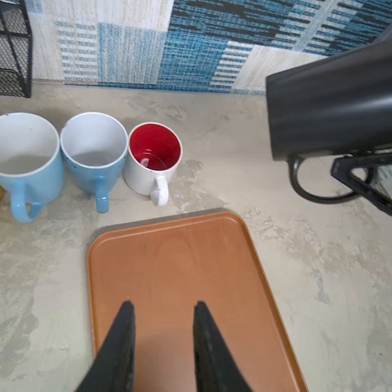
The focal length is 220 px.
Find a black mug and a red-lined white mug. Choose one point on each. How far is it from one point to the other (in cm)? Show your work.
Black mug: at (342, 98), depth ≈ 16.7 cm
Red-lined white mug: at (155, 149), depth ≈ 37.7 cm
Gap in the image plane ≈ 15.9 cm
Depth gap = 37.7 - 16.7 = 21.0 cm
Total distance = √(gap in the image plane² + depth gap²) = √(15.9² + 21.0²) = 26.3 cm
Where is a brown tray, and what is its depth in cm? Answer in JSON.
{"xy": [176, 251], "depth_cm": 34.7}
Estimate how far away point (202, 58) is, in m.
0.494
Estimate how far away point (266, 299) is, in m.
0.353
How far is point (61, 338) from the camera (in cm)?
26.7
